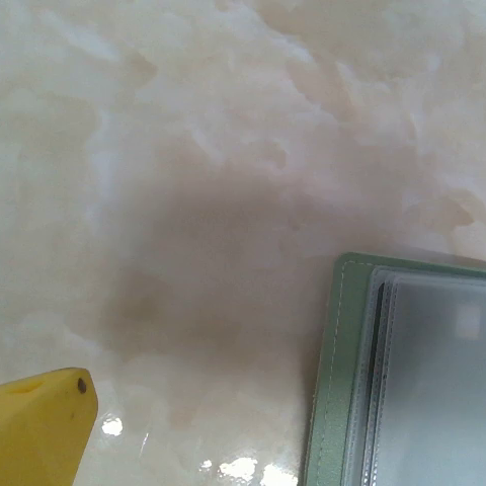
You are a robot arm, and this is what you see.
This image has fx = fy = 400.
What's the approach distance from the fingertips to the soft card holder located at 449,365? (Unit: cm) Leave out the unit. 3.6
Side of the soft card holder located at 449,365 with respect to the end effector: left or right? right
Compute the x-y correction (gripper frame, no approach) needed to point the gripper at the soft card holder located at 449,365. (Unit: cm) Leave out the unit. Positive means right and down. 5.4, 2.4
